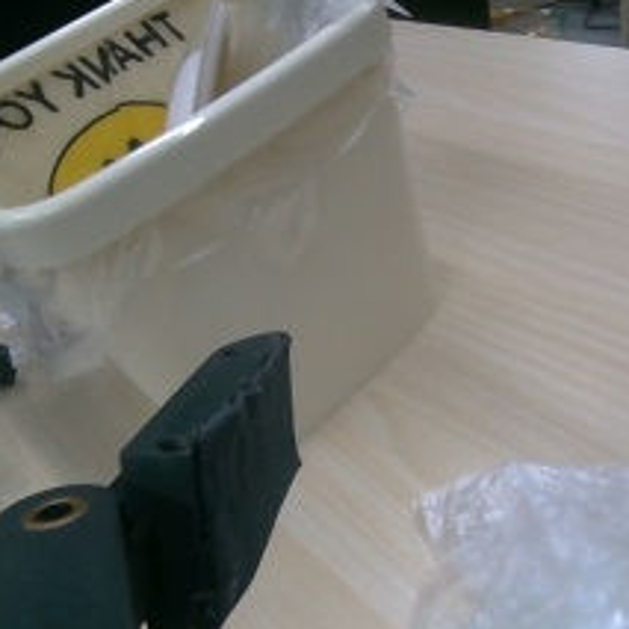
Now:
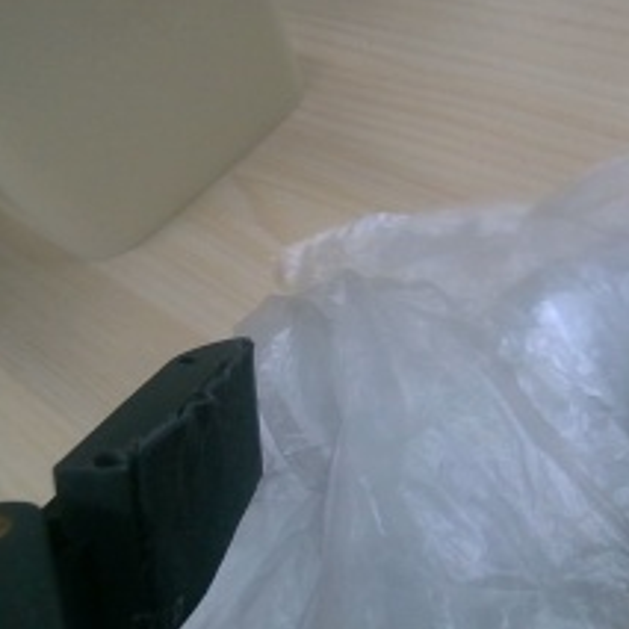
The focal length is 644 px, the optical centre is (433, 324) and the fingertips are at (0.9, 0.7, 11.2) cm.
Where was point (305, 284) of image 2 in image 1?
[449, 541]
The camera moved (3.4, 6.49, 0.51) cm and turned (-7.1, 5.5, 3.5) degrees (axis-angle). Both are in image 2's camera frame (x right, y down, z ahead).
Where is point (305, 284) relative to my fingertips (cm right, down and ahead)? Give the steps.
Same point in image 1: (449, 541)
Lens distortion: small
Without the rotation = (449, 541) rotated by (7.1, -5.5, -3.5) degrees = (398, 456)
Disparity in y = 456 − 284 = 172 px
Pixels from centre = 456 − 324 = 132 px
Depth = (focal length × move down − pixels from centre × move ahead) ÷ disparity = (644 × 6.49 − 132 × 0.51) ÷ 172 = (4179.56 − 67.32) ÷ 172 = 4112.24 ÷ 172 = 23.9 cm
Right of the camera = (x − centre x) × depth ÷ focal length = (305 − 433) × 23.9 ÷ 644 = -4.8 cm
Down from the camera = (y − centre y) × depth ÷ focal length = (284 − 324) × 23.9 ÷ 644 = -1.5 cm
From the fingertips = (right, down, depth) − fingertips = (-4.8, -1.5, 23.9) − (0.9, 0.7, 11.2) = (-5.7, -2.2, 12.7) cm
If I closed now, would that point be between the fingertips? no
